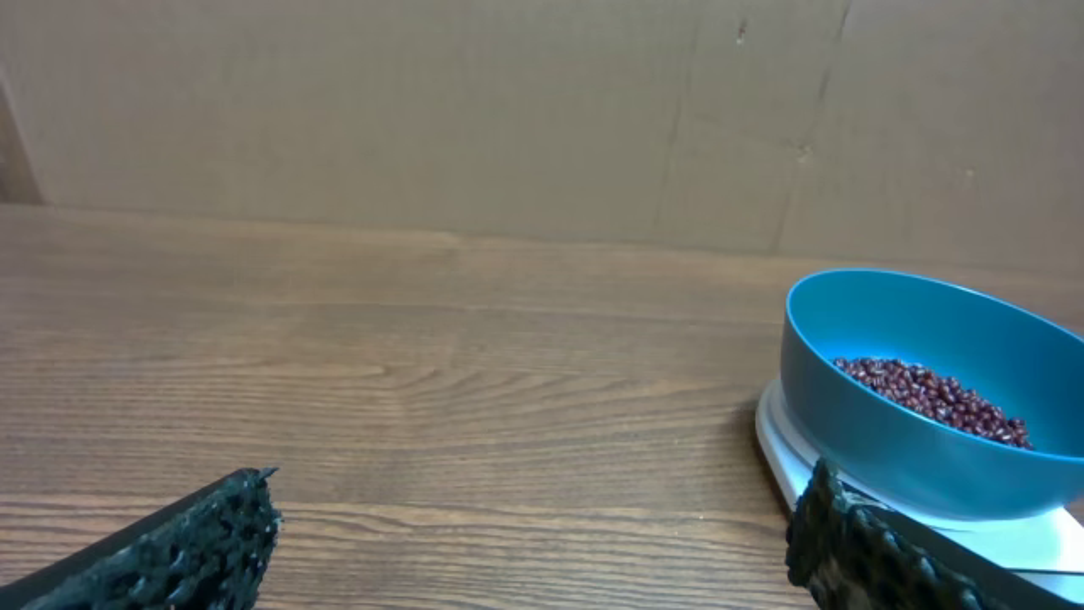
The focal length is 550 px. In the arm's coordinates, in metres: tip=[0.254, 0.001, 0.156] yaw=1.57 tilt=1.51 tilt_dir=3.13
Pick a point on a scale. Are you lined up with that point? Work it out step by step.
Scale: at (1034, 544)
Going straight down, the gripper lands: below the picture
Gap right in the picture: about 0.263 m
Gap up in the picture: about 0.114 m
Picture right, in the arm's axes = (cos(yaw), sin(yaw)) = (cos(1.57), sin(1.57)) = (0.001, 1.000)
Picture up, in the arm's axes = (-sin(yaw), cos(yaw)) = (-1.000, 0.001)
Move = gap right * picture right + gap up * picture up = 0.263 * (0.001, 1.000) + 0.114 * (-1.000, 0.001) = (-0.114, 0.263) m
New position = tip + move = (0.254, 0.001) + (-0.114, 0.263) = (0.140, 0.264) m
Distance to move = sqrt((-0.114)^2 + 0.263^2) = 0.287 m
Lined up (within 0.02 m)? 0.287 >= 0.02, so no
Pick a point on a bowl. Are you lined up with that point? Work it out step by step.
Bowl: at (864, 312)
Going straight down, the gripper lands: below the picture
Gap right in the picture: about 0.226 m
Gap up in the picture: about 0.251 m
Picture right, in the arm's axes = (cos(yaw), sin(yaw)) = (cos(1.57), sin(1.57)) = (0.001, 1.000)
Picture up, in the arm's axes = (-sin(yaw), cos(yaw)) = (-1.000, 0.001)
Move = gap right * picture right + gap up * picture up = 0.226 * (0.001, 1.000) + 0.251 * (-1.000, 0.001) = (-0.251, 0.226) m
New position = tip + move = (0.254, 0.001) + (-0.251, 0.226) = (0.003, 0.227) m
Distance to move = sqrt((-0.251)^2 + 0.226^2) = 0.338 m
Lined up (within 0.02 m)? 0.338 >= 0.02, so no
